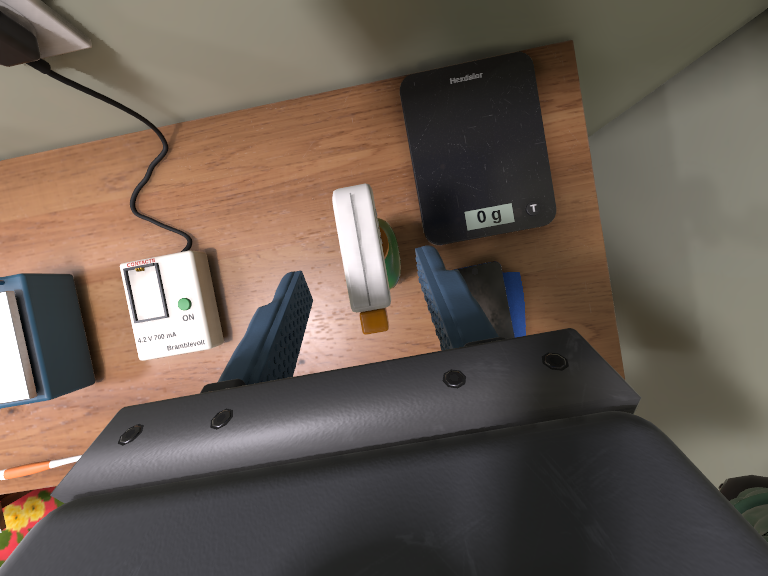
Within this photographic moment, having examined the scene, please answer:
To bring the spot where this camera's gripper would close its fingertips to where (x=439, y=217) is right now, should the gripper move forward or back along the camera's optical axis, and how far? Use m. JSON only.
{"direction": "forward", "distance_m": 0.211}

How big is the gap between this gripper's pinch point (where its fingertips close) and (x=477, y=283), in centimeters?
25.5

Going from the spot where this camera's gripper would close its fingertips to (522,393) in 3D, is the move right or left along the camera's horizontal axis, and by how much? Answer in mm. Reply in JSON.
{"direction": "right", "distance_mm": 38}

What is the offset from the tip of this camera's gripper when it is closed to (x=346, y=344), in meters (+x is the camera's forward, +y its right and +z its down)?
(0.240, -0.040, 0.085)

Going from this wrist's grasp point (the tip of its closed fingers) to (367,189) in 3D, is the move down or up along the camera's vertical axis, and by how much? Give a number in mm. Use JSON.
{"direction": "up", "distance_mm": 51}

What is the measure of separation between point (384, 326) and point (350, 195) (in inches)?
3.08

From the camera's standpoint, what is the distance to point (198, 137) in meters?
0.389

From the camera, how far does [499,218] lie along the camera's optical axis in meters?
0.360

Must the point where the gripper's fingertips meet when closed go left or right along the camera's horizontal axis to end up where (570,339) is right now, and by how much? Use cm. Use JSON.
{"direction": "right", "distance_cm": 5.3}

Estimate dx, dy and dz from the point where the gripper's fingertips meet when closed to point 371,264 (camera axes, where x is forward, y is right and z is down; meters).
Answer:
(0.011, 0.005, -0.007)

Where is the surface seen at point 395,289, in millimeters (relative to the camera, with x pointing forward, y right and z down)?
(387, 16, 2)

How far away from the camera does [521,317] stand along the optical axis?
0.377 m

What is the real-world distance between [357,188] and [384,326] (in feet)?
0.274

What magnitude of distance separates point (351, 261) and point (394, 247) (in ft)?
0.433

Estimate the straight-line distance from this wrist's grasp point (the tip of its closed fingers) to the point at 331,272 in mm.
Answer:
245

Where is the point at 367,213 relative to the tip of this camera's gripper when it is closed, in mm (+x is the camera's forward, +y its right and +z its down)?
(11, 2, -36)

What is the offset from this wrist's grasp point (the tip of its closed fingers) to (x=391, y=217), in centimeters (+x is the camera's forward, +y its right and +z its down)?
(23.1, 2.2, -8.9)

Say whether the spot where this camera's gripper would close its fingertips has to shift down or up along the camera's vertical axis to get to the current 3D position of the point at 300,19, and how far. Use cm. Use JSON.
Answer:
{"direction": "up", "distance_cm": 25.7}

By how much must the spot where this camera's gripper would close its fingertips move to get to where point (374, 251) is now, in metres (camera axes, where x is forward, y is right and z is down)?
(0.011, 0.006, -0.014)

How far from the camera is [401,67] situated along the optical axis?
1.198ft
